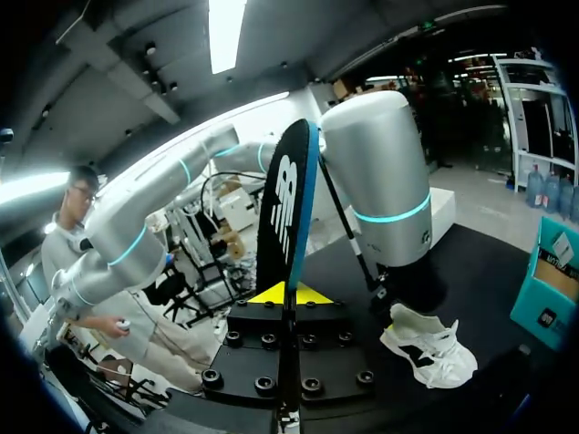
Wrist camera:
depth of pixel [356, 174]
I need it in cm.
In camera coordinates, pixel [356, 174] has a depth of 16 cm.
Camera distance of pixel [156, 116]? I need it in cm.
The camera depth at pixel [156, 116] is 339 cm.
Let me know the depth of pixel [159, 98]. I need it in cm.
Pixel [159, 98] lies at roughly 226 cm from the camera.
Which is closest to the camera between pixel [240, 247] and pixel [259, 100]?
For pixel [240, 247] versus pixel [259, 100], closer to the camera is pixel [240, 247].
which one closer to camera, pixel [257, 122] or pixel [215, 326]?
Of pixel [257, 122] and pixel [215, 326], the shallower in depth is pixel [215, 326].
